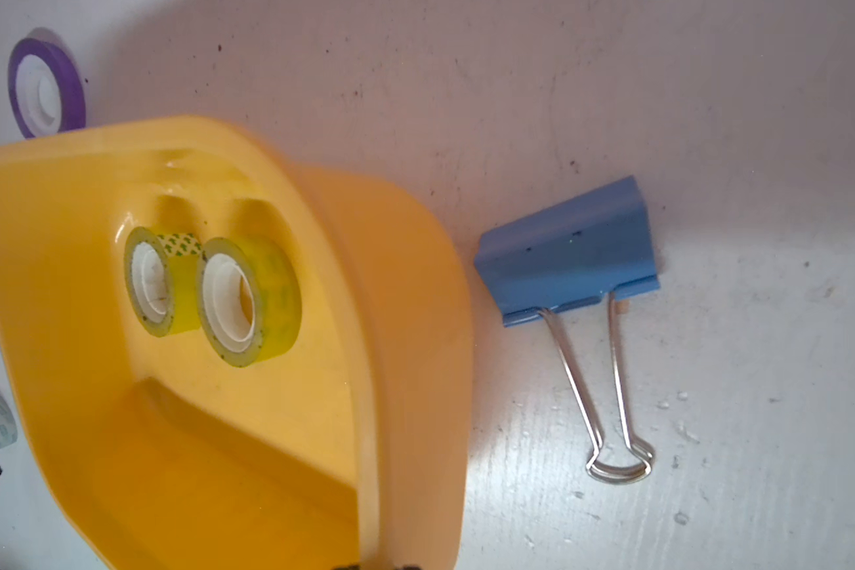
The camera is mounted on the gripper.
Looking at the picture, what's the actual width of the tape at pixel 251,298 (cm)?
About 4.3 centimeters
